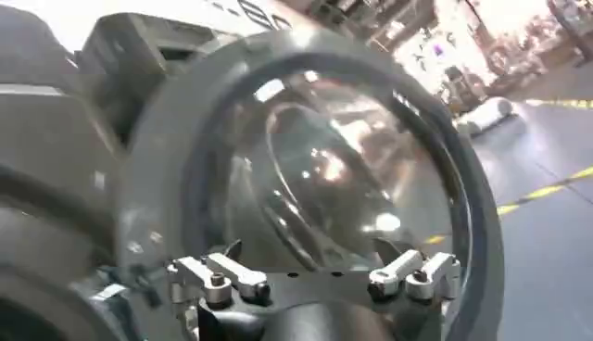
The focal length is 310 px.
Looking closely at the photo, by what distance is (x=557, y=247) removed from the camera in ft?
3.255

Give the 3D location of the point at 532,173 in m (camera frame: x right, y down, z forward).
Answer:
(1.315, -0.004, 1.697)

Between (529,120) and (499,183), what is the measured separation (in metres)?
1.574

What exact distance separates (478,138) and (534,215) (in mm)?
2939

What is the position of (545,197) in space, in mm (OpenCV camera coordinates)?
(1103, 104, 1349)

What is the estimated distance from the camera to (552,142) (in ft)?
6.447

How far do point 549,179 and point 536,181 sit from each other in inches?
3.56

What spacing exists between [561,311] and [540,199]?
30.81 inches

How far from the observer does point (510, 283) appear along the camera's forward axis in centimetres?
98.0

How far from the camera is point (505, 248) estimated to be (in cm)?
118.3

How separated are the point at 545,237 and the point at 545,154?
1.057m

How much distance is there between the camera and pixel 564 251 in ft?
3.134

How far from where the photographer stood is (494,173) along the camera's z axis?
7.028ft

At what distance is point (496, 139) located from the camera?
3.213m

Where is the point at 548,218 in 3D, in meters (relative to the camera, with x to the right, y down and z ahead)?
(0.981, 0.171, 1.187)

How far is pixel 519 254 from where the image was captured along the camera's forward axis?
1.090 metres

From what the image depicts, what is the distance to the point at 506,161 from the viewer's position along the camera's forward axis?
224.2 centimetres
